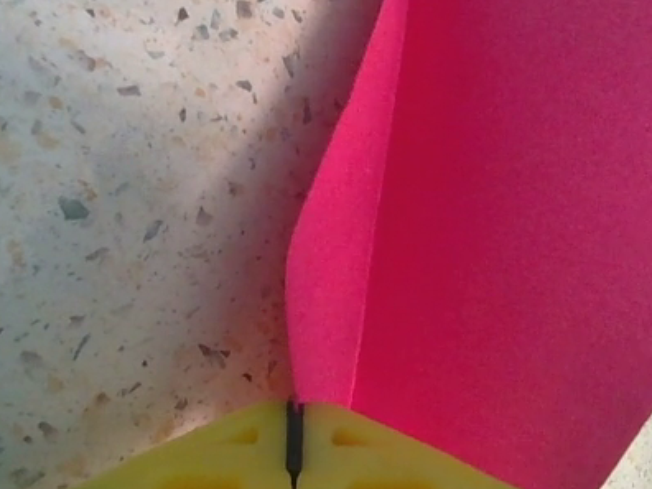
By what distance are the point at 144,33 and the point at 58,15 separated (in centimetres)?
1.2

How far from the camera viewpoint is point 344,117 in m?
0.107

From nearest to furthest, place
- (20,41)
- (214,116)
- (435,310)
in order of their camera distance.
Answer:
(20,41) → (214,116) → (435,310)

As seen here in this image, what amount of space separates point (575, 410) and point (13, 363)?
0.089 meters

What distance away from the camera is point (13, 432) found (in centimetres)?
8.1

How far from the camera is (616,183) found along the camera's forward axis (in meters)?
0.107

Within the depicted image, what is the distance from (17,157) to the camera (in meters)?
0.075

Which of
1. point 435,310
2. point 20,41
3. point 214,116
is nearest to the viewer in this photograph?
point 20,41

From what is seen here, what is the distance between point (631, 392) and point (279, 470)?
0.067 metres

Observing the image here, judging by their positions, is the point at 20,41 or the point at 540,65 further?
the point at 540,65

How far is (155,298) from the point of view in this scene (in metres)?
0.094

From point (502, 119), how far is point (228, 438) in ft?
0.231

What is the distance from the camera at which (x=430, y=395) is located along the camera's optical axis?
0.386 feet

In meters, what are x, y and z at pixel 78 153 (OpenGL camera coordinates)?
(-0.032, 0.012, -0.081)

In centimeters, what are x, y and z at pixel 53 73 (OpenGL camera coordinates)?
(-3.4, 2.1, -7.7)

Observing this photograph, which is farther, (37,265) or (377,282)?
(377,282)

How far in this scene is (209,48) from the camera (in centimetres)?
9.3

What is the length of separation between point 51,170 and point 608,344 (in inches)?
3.57

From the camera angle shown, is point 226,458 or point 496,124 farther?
point 496,124

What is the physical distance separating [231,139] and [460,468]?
0.057 metres

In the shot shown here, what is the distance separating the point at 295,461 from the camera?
2.92 inches

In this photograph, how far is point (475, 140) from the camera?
114 millimetres

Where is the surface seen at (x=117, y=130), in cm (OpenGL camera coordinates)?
(-2.8, 1.5, -8.5)
